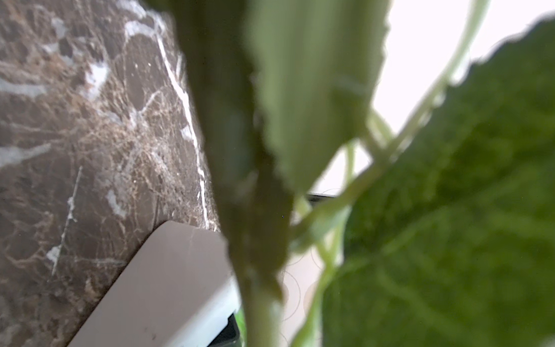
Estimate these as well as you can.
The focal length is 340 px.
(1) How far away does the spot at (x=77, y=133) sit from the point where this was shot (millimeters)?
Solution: 112
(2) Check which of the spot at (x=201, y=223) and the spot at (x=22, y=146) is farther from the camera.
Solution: spot at (x=201, y=223)
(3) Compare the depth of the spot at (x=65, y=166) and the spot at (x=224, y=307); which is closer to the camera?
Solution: spot at (x=65, y=166)
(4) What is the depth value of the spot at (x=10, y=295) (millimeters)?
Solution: 90
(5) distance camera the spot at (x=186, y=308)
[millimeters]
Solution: 126
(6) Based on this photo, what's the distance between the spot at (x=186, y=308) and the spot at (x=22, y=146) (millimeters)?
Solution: 75
